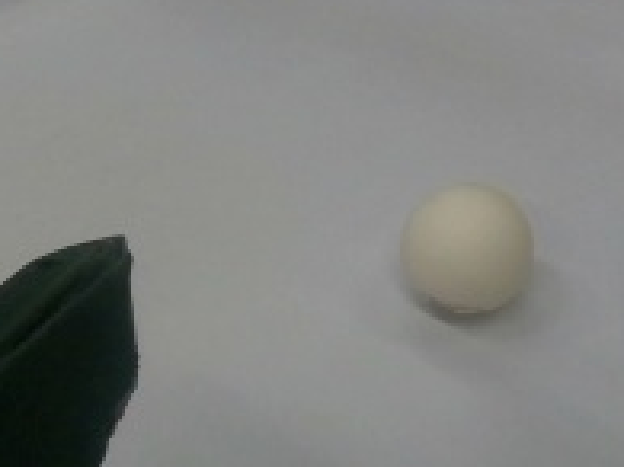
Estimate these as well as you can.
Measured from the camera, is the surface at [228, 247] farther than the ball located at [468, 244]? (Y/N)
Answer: Y
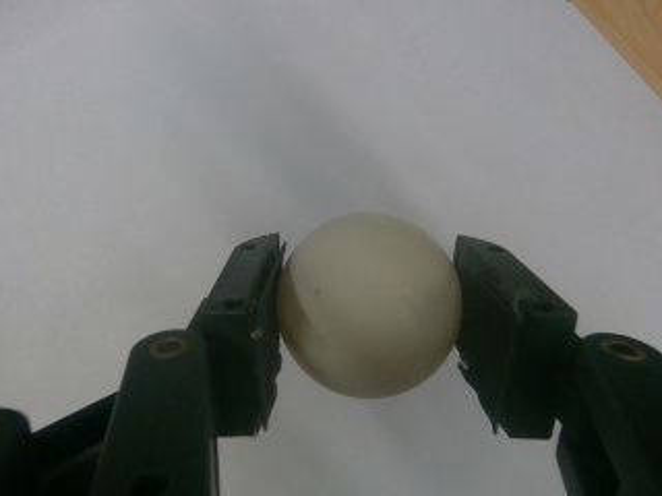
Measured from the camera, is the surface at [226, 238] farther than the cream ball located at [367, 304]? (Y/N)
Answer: Y
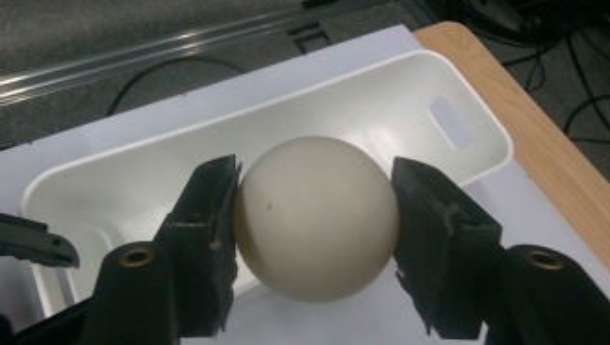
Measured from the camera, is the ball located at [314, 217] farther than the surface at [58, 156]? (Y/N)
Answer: N
